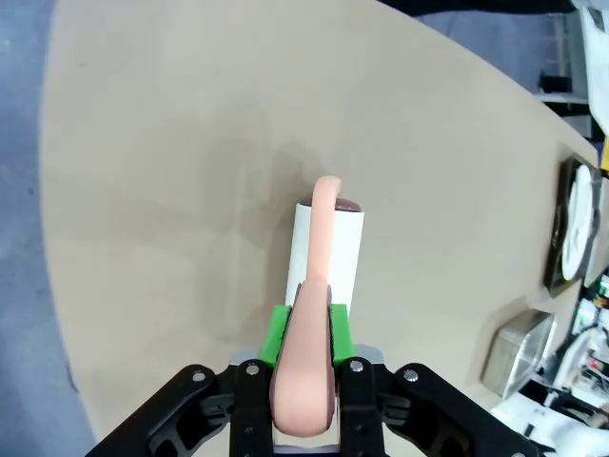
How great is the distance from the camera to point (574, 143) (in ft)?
1.87

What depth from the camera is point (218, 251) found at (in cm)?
21.2

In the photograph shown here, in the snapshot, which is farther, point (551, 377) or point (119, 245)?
point (551, 377)

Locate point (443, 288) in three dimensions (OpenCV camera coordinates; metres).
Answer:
(0.153, 0.060, 0.354)

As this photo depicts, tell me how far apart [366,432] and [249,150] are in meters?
0.17

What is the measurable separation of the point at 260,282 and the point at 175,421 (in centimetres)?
14.4

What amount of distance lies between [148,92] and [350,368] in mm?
171

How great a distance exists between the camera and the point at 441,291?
1.156 feet

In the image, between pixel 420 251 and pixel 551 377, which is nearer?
pixel 420 251

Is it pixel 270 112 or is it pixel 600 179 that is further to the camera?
pixel 600 179

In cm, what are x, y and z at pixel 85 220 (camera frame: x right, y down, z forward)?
(-12.1, -0.7, 16.5)

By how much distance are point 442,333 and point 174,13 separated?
40.2cm

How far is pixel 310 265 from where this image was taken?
17.7 centimetres

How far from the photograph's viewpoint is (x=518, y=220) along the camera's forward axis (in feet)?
1.43

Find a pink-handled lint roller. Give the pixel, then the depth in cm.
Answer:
[344, 249], 20.8 cm

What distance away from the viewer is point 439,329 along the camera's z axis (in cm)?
36.8

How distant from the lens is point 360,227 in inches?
8.30

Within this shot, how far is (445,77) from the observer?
29.5 cm
